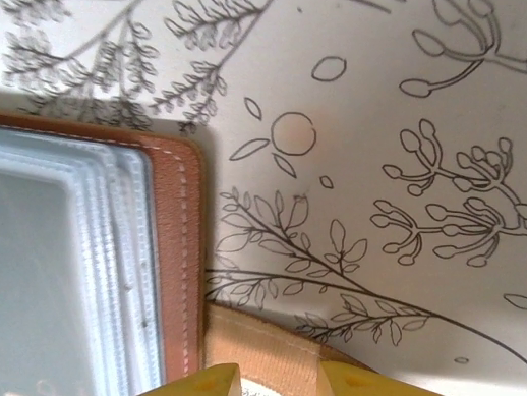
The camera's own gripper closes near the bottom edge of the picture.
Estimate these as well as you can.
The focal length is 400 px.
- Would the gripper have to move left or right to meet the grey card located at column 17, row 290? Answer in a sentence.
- The grey card located at column 17, row 290 lies to the gripper's left.
